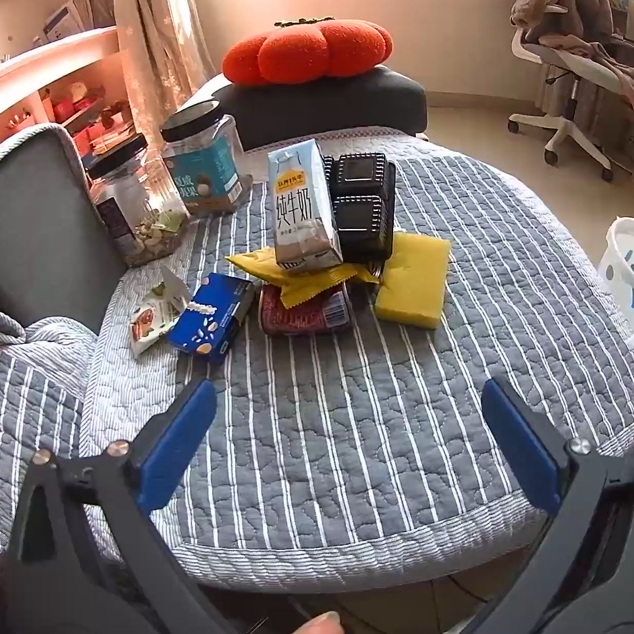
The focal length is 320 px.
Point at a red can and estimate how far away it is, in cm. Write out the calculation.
Position in the image: (305, 310)
Edges: (258, 310), (349, 308)
Size in pixels = √((349 - 258)² + (310 - 308)²) = 91 px
Physical size ≈ 7.9 cm
Distance from the camera = focal length × physical size / size in pixels = 320 × 7.9 / 91 = 27.8 cm
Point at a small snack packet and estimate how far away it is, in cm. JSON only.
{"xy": [151, 318], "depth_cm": 30.5}
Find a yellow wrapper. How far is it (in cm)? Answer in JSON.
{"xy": [305, 276], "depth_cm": 26.2}
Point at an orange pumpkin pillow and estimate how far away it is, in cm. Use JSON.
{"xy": [310, 51], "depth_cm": 42.5}
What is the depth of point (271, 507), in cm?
19.7
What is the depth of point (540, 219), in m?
0.388
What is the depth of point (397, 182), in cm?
45.0
